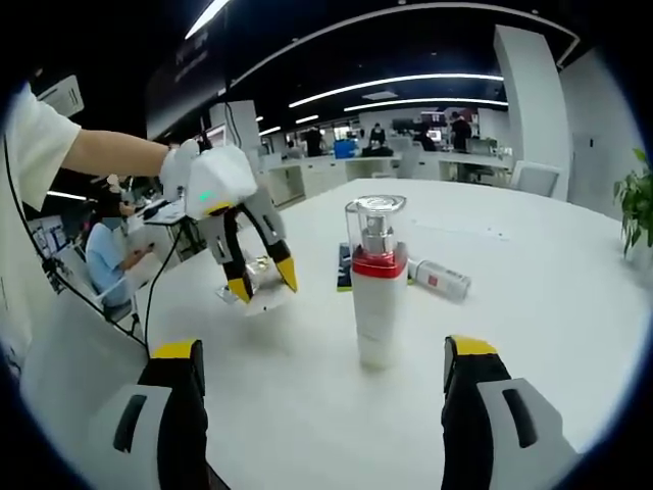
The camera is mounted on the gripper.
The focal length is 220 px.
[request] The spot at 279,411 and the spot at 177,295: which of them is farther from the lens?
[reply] the spot at 177,295
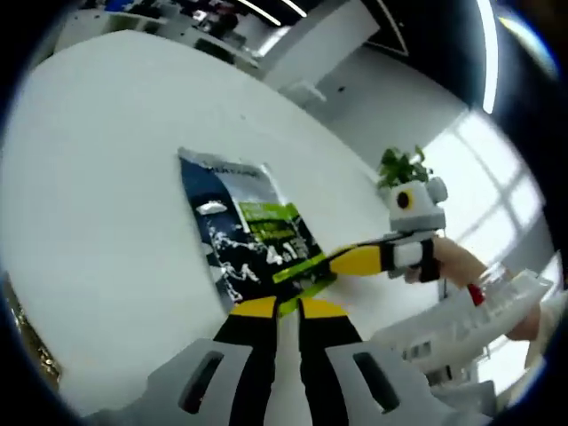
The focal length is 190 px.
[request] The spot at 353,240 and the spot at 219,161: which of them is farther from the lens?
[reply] the spot at 353,240
